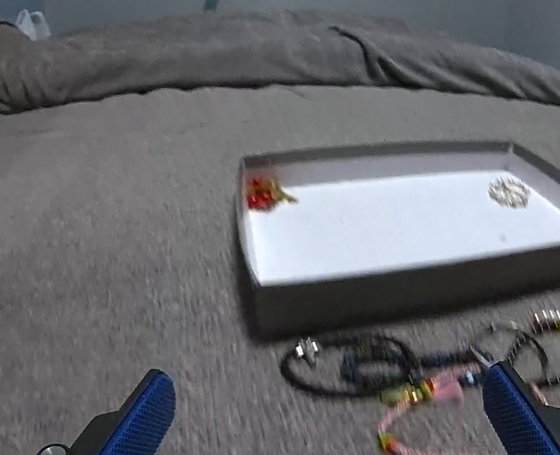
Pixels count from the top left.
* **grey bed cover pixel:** x=62, y=249
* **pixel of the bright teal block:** not in frame
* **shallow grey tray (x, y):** x=426, y=287
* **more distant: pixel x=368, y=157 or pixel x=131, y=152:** pixel x=131, y=152
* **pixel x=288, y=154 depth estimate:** 35.1 centimeters
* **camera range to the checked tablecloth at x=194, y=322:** no checked tablecloth visible
